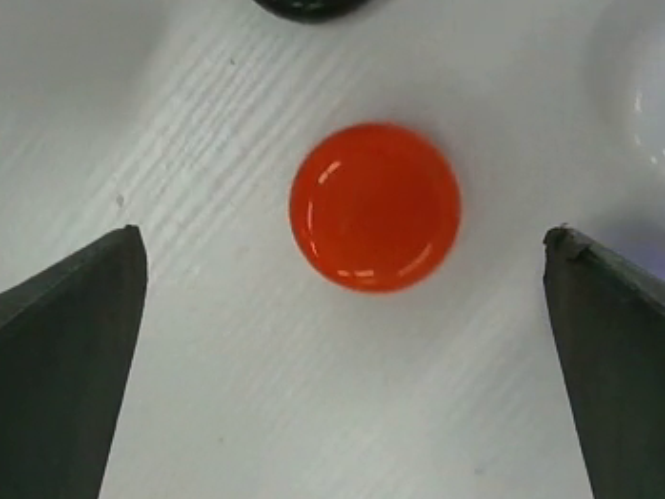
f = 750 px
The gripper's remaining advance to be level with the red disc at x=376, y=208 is 0.04 meters.
